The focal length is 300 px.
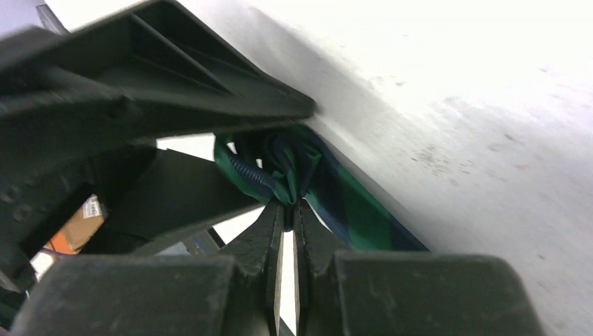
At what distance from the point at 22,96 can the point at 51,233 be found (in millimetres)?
72

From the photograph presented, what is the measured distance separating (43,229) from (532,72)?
0.580ft

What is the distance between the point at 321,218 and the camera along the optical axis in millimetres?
157

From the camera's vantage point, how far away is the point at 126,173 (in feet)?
0.500

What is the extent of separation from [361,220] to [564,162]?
0.076 metres

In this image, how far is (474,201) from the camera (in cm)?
10.5

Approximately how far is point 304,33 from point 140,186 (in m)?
0.113

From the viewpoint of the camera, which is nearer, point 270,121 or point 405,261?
point 405,261

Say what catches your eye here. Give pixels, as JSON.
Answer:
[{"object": "tie", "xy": [350, 211]}]

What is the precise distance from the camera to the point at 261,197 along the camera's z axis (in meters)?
0.148

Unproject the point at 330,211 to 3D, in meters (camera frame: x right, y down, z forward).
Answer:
(0.018, 0.022, 0.149)

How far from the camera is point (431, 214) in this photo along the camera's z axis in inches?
4.72

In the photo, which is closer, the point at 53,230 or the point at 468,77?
the point at 468,77

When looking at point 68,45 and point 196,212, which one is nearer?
point 68,45

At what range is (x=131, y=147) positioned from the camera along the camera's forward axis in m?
0.151

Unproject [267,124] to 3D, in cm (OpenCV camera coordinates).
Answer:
(-1.1, -1.7, 12.4)

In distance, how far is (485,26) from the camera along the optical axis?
0.269ft

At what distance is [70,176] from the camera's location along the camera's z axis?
118mm
